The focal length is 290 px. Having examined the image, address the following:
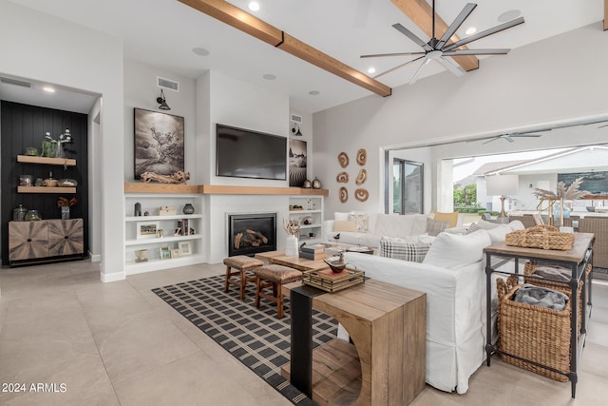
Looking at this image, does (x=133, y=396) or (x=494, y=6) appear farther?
(x=494, y=6)

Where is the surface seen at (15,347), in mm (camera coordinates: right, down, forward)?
(-2181, 1092, 2191)

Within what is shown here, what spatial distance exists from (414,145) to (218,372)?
16.3ft

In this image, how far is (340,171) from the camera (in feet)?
22.3

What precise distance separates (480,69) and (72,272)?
23.0ft

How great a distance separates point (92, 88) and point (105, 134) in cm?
58

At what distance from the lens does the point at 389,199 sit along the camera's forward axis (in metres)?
6.27

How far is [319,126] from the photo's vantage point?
7.21 metres

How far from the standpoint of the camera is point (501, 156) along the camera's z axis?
6.72m

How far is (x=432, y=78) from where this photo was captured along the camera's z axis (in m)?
5.09

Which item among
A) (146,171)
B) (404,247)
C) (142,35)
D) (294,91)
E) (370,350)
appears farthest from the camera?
(294,91)

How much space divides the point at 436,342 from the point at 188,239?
4325 mm

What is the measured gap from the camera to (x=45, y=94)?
15.3 feet

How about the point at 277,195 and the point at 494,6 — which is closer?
the point at 494,6

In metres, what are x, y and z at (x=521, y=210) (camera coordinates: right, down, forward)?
(4.72, 0.17, 6.30)

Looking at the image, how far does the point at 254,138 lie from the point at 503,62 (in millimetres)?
4184

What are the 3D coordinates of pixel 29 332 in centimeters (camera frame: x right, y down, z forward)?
(-230, 109, 244)

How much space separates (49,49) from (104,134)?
3.53 feet

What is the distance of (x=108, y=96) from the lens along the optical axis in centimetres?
390

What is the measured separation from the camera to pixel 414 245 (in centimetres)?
210

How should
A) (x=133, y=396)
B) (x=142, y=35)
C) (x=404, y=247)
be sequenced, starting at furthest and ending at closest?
1. (x=142, y=35)
2. (x=404, y=247)
3. (x=133, y=396)

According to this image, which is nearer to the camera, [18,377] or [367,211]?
[18,377]

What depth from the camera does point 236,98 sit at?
5277mm
